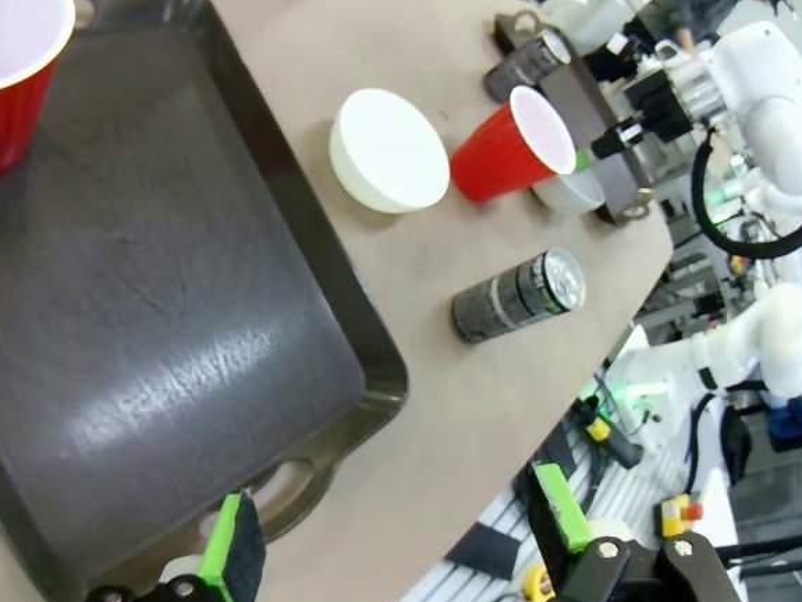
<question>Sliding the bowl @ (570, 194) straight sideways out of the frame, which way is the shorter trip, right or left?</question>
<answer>right</answer>
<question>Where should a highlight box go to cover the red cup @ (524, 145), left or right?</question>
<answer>right</answer>
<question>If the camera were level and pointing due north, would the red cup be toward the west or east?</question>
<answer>east</answer>
